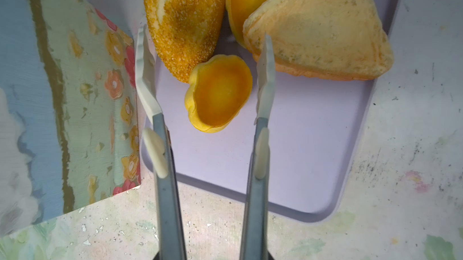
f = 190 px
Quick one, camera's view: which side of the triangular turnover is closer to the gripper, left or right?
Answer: Left
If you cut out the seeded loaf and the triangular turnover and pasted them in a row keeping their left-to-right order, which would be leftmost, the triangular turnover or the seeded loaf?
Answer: The seeded loaf
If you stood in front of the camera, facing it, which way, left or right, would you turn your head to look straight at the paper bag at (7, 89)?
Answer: Right
